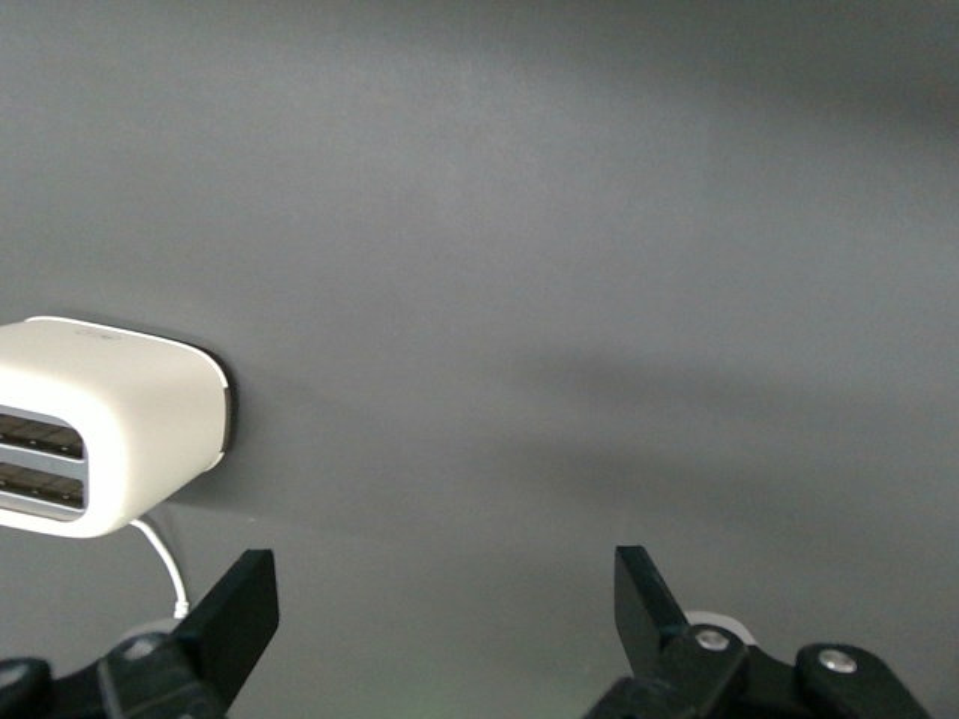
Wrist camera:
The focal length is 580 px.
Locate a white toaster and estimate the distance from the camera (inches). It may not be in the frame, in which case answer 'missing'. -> (105, 435), 16.7 in
